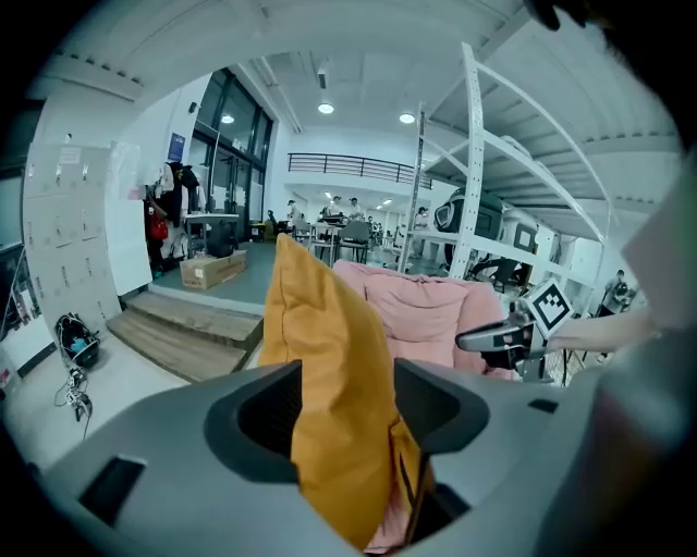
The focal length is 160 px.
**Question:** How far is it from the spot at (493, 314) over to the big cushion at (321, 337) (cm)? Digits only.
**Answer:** 59.7

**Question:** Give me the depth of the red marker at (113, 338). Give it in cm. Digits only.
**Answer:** No red marker in view.

